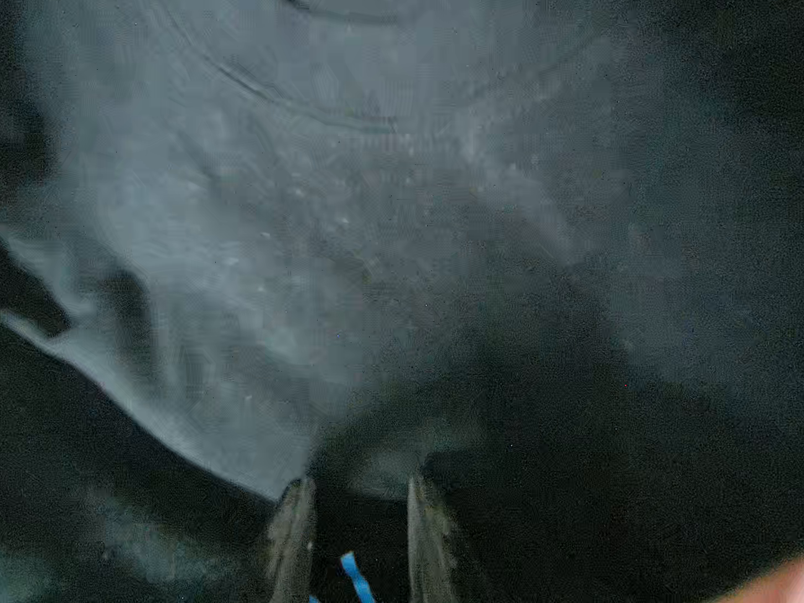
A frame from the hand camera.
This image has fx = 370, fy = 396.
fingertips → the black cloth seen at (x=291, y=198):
7.3 cm.
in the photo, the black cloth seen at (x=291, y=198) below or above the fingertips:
Above.
